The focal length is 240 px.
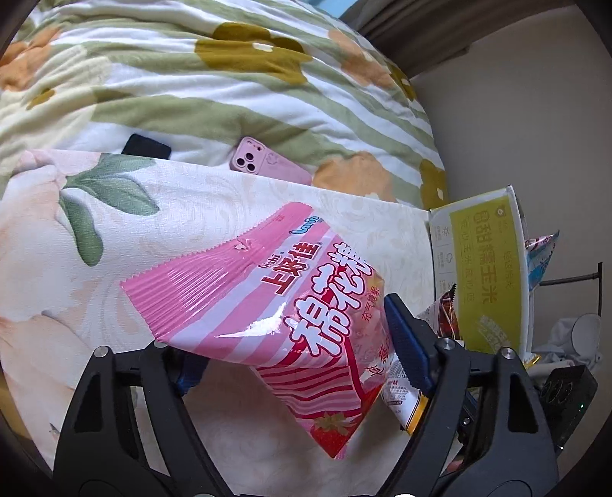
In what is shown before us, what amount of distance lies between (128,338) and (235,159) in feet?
1.030

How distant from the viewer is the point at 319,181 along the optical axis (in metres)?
0.443

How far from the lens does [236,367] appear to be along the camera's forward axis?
11.4 centimetres

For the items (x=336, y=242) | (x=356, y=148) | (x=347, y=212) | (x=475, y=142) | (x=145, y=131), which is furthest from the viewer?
(x=475, y=142)

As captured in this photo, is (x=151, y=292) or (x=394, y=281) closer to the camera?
(x=151, y=292)

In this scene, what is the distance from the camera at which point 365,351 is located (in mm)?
79

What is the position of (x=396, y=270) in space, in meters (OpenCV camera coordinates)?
(0.089, 0.036, 0.217)

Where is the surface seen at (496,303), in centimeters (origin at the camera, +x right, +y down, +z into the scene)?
(20.3, 7.4, 18.2)

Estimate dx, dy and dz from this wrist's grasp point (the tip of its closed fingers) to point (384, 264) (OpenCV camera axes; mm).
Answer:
(72, -7, 77)

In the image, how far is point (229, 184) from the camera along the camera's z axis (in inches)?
5.70

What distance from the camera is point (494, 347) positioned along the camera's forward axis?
0.171 metres

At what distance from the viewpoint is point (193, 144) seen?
0.302 meters

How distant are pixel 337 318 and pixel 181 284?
0.056 m

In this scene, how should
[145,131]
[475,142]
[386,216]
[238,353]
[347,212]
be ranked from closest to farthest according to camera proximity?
1. [238,353]
2. [347,212]
3. [386,216]
4. [145,131]
5. [475,142]

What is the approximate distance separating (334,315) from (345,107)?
0.577m

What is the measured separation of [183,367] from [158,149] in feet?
1.029

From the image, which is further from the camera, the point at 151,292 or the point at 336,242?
the point at 336,242

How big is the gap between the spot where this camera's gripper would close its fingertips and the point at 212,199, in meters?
0.079

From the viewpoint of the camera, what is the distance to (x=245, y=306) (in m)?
0.073

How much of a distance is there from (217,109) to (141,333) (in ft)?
1.118

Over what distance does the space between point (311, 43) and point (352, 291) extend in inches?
26.01

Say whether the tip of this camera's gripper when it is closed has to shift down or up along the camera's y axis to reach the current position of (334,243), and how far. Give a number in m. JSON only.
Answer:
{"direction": "up", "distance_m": 0.030}

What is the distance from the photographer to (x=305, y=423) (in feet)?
0.273

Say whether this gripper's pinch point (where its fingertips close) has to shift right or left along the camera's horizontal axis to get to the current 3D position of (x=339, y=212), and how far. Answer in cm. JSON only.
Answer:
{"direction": "right", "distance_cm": 2.8}

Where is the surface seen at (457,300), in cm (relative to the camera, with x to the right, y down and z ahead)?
(17.9, 7.8, 22.9)

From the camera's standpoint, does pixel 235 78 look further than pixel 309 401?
Yes

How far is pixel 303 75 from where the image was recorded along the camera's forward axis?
0.452 metres
